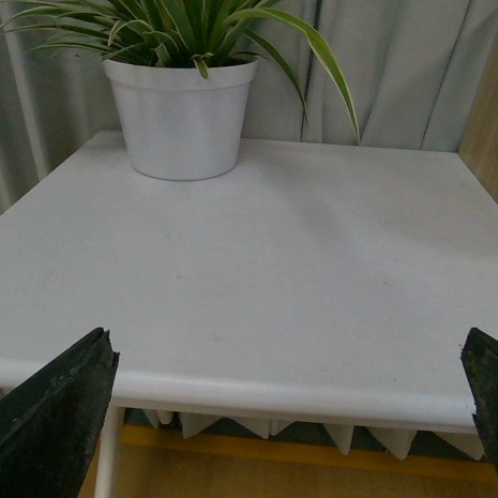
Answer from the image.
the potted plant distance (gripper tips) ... 39.8 centimeters
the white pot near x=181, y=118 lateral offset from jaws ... 7.9 centimeters left
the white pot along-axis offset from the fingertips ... 41.0 centimeters
